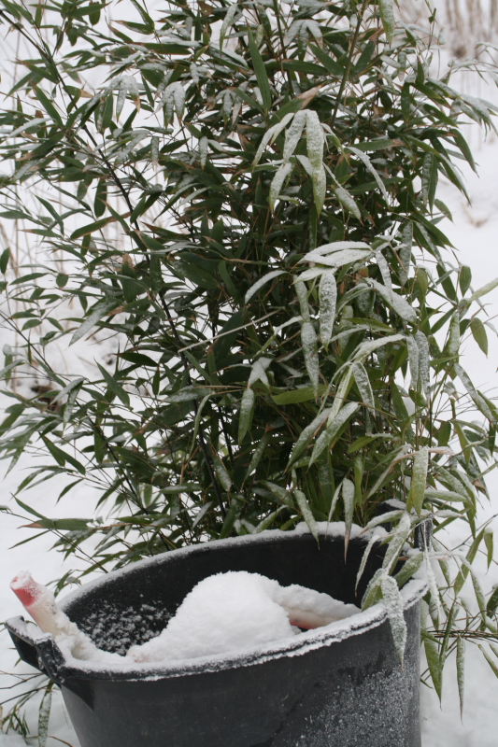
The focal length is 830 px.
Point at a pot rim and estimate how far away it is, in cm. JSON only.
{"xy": [243, 656], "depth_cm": 88.3}
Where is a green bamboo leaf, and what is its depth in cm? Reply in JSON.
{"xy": [260, 72], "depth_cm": 112.7}
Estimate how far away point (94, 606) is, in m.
1.145
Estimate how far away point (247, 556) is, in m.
1.227
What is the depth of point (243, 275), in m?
1.383
